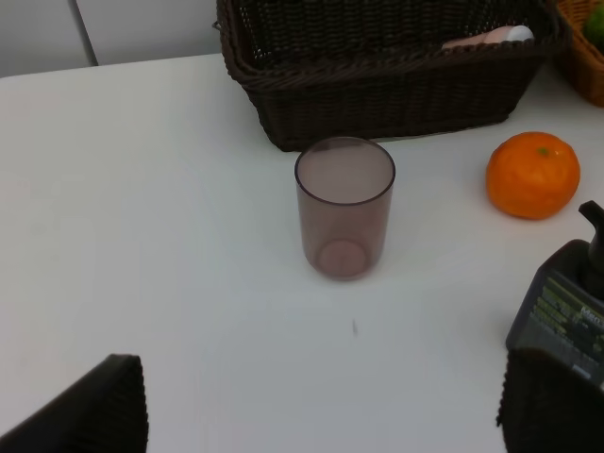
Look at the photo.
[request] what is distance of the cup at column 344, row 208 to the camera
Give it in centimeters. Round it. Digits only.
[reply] 38
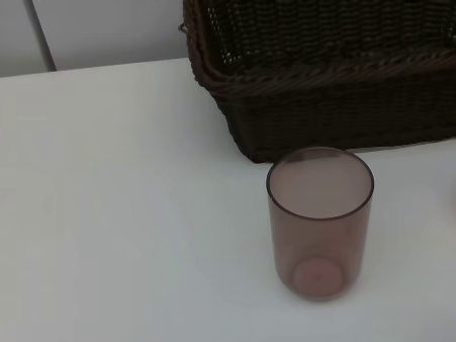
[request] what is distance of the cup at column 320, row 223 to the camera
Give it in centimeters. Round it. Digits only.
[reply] 38
